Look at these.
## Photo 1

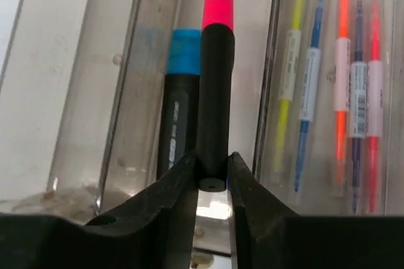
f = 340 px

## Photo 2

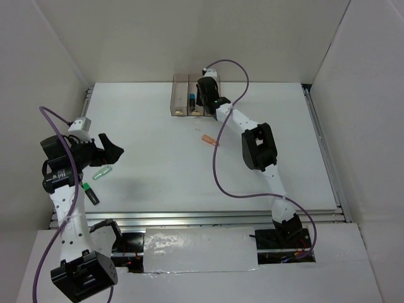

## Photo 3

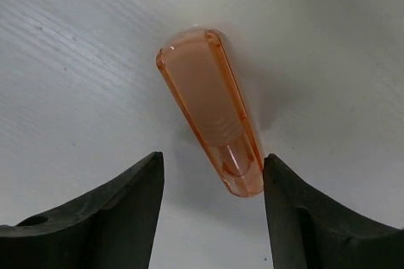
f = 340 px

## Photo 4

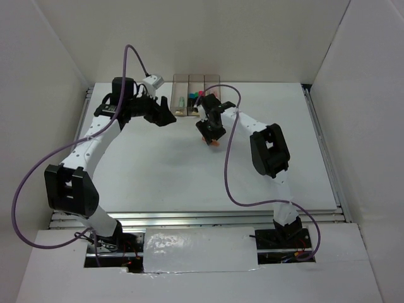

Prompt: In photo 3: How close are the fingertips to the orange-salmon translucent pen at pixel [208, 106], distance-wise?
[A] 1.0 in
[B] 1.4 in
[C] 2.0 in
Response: A

